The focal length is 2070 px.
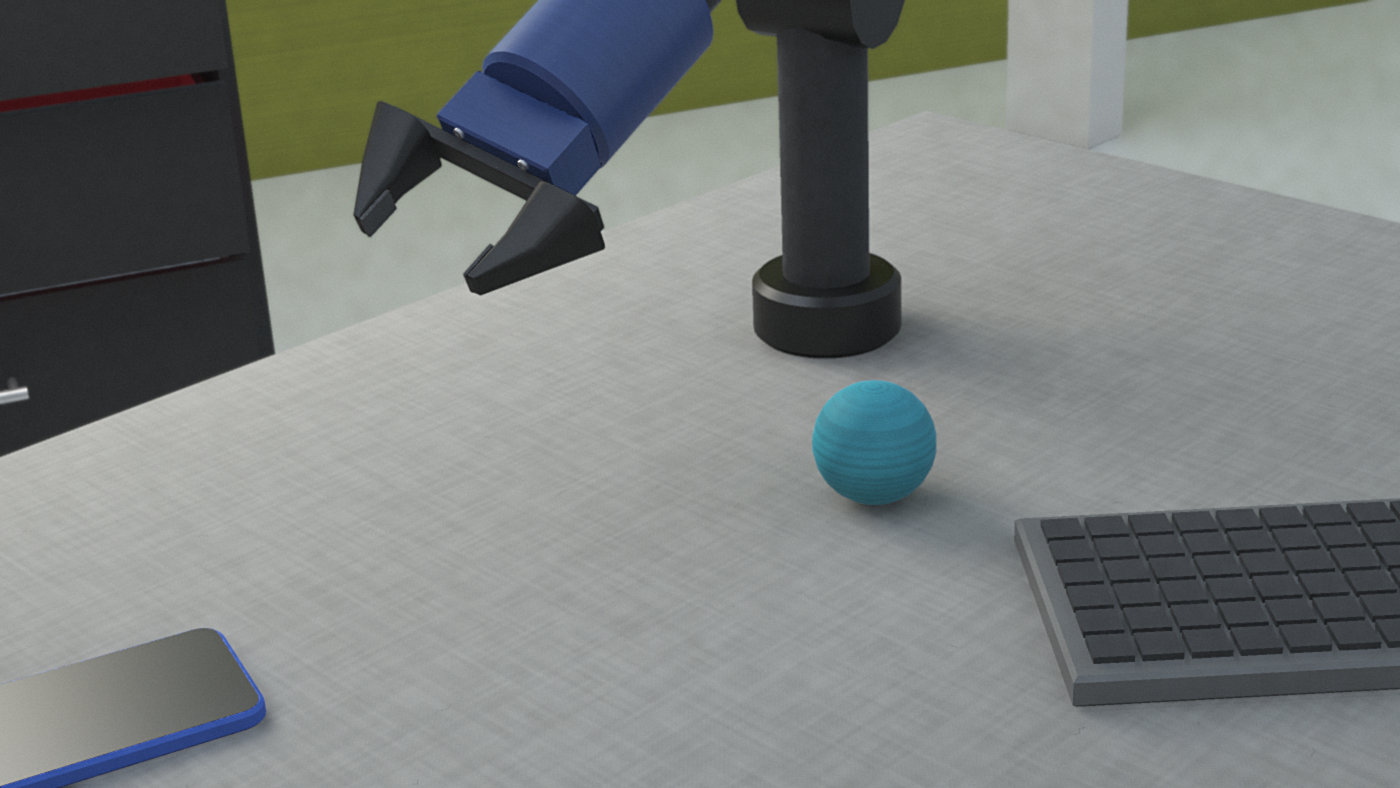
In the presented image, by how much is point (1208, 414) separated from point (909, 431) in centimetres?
18.7

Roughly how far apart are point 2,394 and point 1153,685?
4.045 ft

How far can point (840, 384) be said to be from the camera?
107.0cm

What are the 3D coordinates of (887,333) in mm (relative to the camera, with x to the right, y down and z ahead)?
(100, -32, 1105)

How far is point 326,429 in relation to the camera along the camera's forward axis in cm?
104.7

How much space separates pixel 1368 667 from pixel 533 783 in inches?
12.58

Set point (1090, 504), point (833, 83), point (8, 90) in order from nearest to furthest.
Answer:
point (1090, 504) → point (833, 83) → point (8, 90)

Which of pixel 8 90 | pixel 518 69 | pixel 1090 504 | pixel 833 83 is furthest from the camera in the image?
pixel 8 90

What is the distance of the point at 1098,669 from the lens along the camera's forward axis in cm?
79.3

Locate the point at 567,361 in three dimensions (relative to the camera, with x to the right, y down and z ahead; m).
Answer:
(-0.071, -0.017, 1.111)

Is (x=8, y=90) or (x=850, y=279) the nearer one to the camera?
(x=850, y=279)

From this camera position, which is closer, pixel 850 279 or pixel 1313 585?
pixel 1313 585

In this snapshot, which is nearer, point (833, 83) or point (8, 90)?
point (833, 83)

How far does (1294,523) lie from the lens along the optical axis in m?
0.883

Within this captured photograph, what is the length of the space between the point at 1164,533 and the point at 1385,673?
0.396ft

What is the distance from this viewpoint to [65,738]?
2.590ft

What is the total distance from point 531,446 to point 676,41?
9.97 inches

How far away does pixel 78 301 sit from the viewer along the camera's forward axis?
1.781 metres

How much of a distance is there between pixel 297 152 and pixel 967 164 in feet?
7.878

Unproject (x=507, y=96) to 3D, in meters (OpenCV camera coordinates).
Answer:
(-0.078, -0.120, 0.837)

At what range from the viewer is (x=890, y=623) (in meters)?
0.856

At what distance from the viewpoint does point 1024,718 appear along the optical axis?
2.590 ft

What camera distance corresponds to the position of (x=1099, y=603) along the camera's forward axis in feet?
2.725
